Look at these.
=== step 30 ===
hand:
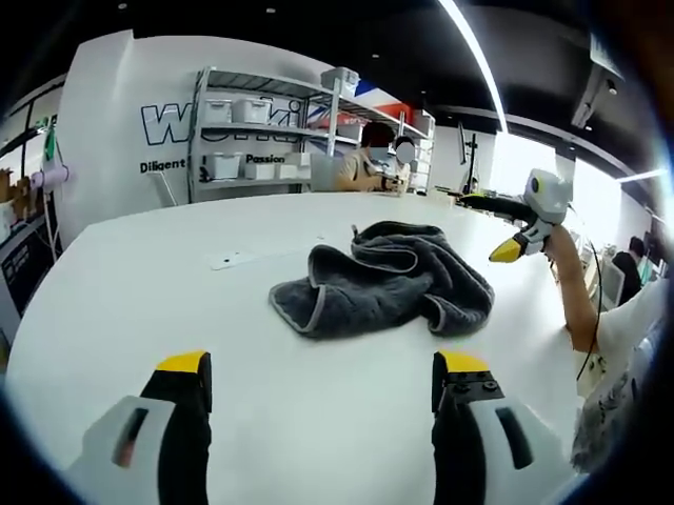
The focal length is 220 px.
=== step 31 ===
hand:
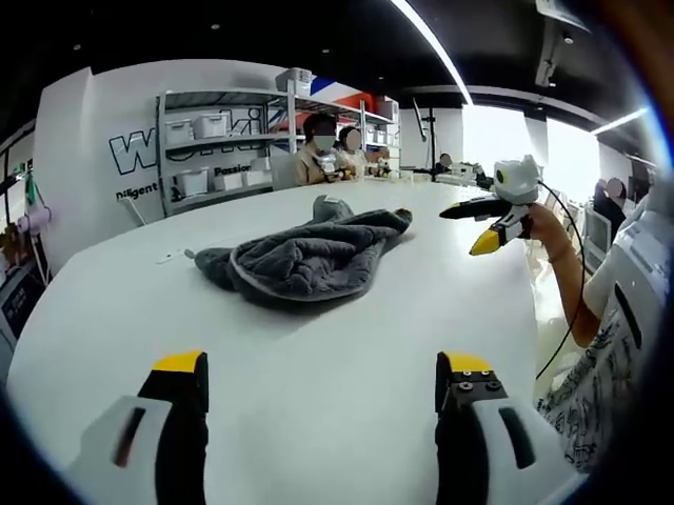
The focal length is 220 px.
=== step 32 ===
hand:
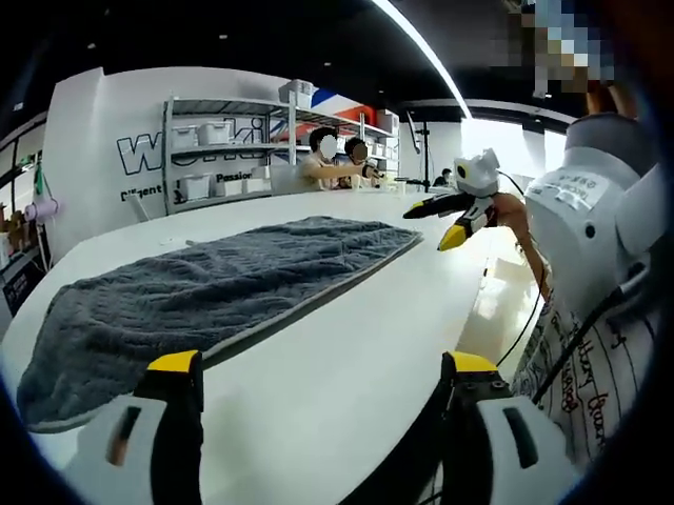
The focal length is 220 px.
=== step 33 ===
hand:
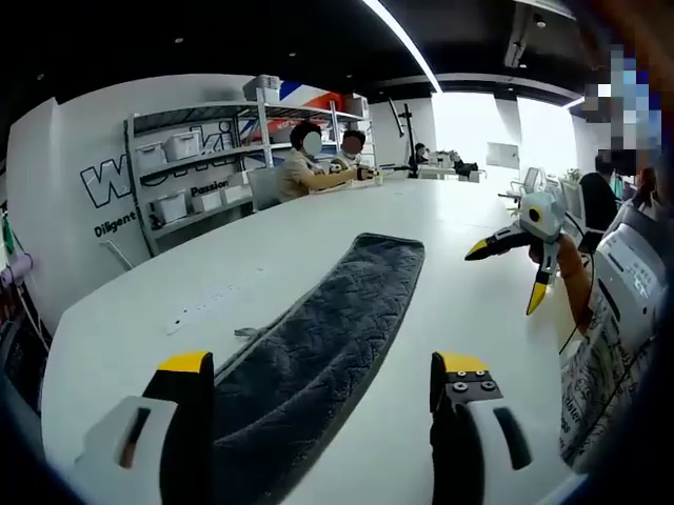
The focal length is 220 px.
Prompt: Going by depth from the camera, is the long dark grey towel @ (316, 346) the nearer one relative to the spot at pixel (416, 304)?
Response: Yes.

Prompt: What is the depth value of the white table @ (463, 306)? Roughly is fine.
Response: 29 centimeters.

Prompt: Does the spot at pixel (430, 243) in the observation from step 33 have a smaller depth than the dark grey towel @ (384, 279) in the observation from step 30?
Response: No.

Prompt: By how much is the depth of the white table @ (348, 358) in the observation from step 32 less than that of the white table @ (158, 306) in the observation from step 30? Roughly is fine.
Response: 7 centimeters.

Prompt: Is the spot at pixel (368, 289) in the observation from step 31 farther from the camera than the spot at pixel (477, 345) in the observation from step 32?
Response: No.

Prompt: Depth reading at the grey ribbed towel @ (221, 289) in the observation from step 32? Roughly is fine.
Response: 22 centimeters.

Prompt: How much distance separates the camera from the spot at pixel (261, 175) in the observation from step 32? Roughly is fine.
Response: 253 centimeters.

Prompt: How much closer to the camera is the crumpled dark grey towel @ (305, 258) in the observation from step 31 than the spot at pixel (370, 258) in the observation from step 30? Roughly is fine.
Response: 12 centimeters.

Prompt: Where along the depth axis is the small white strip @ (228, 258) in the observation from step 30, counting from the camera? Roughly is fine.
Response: 38 centimeters.

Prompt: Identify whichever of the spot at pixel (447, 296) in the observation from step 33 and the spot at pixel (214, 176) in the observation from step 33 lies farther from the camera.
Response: The spot at pixel (214, 176) in the observation from step 33.

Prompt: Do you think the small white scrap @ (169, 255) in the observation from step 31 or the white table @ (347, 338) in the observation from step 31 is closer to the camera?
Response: The white table.

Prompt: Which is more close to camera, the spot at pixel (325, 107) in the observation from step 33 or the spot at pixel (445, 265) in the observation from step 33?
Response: The spot at pixel (445, 265) in the observation from step 33.

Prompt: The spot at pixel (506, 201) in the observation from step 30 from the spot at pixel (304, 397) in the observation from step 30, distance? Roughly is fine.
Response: 42 centimeters.

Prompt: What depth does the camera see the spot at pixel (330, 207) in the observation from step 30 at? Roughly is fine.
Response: 88 centimeters.

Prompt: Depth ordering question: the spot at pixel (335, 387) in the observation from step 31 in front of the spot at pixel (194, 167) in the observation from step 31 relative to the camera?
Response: Yes.

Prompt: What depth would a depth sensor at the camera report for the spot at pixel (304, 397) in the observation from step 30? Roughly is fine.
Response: 16 centimeters.

